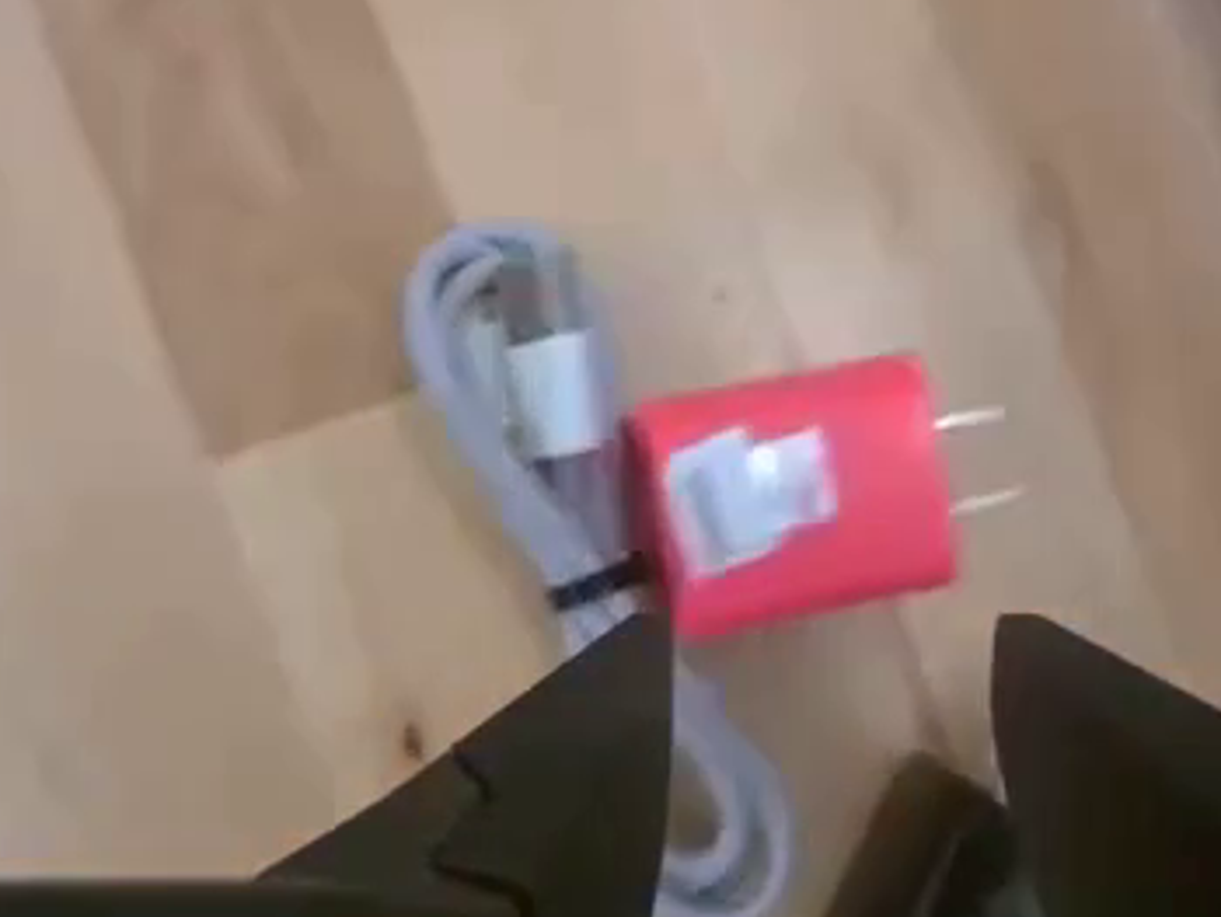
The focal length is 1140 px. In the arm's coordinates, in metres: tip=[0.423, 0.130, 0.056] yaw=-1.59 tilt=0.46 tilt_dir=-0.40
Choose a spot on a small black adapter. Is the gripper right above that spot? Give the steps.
Small black adapter: pixel (929, 880)
Going straight down, the gripper lands at: (757, 625)
Error right in the image ≈ 0.029 m
Error up in the image ≈ -0.038 m
Image right, in the arm's axes = (cos(yaw), sin(yaw)) = (cos(-1.59), sin(-1.59)) = (-0.019, -1.000)
Image up, in the arm's axes = (-sin(yaw), cos(yaw)) = (1.000, -0.019)
Move = error right × image right + error up × image up = 0.029 × (-0.019, -1.000) + (-0.038) × (1.000, -0.019) = (-0.039, -0.028) m
Goal = tip + move = (0.423, 0.130) + (-0.039, -0.028) = (0.384, 0.102) m
Distance to move = √((-0.039)² + (-0.028)²) = 0.048 m
Lined up (within 0.02 m)? 0.048 ≥ 0.02, so no
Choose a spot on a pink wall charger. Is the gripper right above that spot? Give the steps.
Pink wall charger: pixel (797, 493)
Going straight down, the gripper lands at: (757, 625)
Error right in the image ≈ 0.005 m
Error up in the image ≈ 0.017 m
Image right, in the arm's axes = (cos(yaw), sin(yaw)) = (cos(-1.59), sin(-1.59)) = (-0.019, -1.000)
Image up, in the arm's axes = (-sin(yaw), cos(yaw)) = (1.000, -0.019)
Move = error right × image right + error up × image up = 0.005 × (-0.019, -1.000) + 0.017 × (1.000, -0.019) = (0.017, -0.005) m
Goal = tip + move = (0.423, 0.130) + (0.017, -0.005) = (0.440, 0.125) m
Distance to move = √(0.017² + (-0.005)²) = 0.018 m
Lined up (within 0.02 m)? 0.018 < 0.02, so yes
